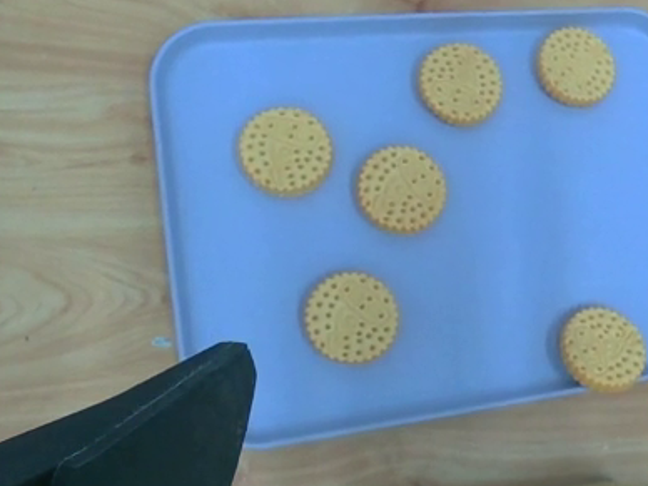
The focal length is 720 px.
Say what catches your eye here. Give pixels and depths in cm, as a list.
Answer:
- lilac tray (540, 204): 39.8 cm

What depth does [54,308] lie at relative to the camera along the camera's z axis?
376 millimetres

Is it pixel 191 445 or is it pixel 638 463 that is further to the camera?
pixel 638 463

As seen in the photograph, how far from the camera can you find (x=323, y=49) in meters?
0.411

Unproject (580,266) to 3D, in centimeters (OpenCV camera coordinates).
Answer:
(14.5, 1.3, 39.1)

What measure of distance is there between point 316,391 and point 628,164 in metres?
0.224

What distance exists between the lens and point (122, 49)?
406mm

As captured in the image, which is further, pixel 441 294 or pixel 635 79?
pixel 635 79

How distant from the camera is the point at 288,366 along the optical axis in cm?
37.2

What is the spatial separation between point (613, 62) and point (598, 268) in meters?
0.126

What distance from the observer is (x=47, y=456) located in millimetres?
92

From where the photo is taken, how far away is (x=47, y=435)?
102mm

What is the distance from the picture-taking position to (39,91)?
15.71 inches

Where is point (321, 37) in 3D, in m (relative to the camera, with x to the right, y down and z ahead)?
(0.001, -0.113, 0.412)

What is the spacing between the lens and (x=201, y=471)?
126mm

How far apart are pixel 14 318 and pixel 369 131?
0.199 metres

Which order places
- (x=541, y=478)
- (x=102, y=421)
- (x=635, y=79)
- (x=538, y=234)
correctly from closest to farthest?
(x=102, y=421), (x=541, y=478), (x=538, y=234), (x=635, y=79)

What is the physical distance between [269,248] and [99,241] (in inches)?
3.25
